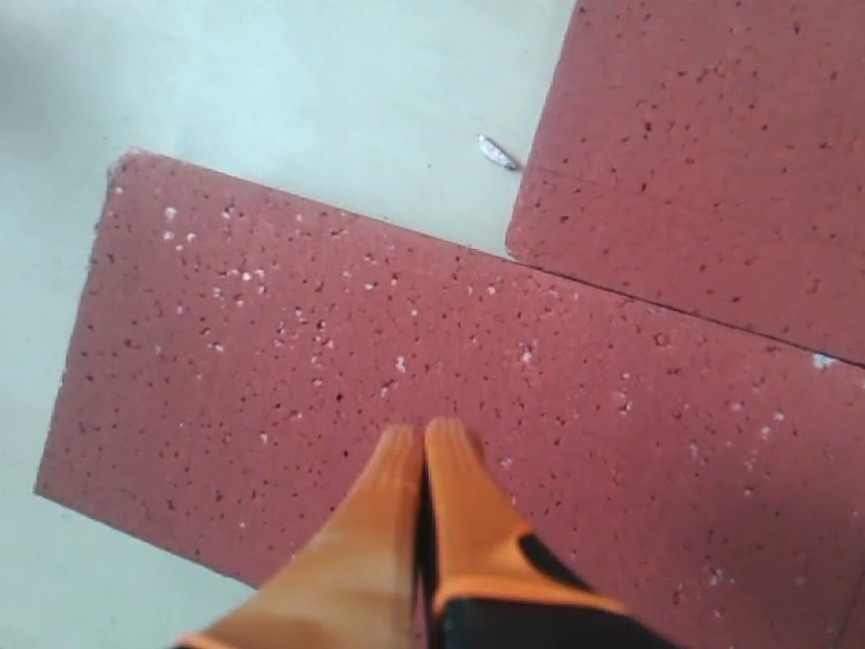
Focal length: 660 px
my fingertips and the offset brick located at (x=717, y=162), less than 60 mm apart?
No.

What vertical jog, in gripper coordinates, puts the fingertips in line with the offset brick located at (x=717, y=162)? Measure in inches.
Shift 1.7 in up.

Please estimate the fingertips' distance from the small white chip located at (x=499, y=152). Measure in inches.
It's 5.6 in.

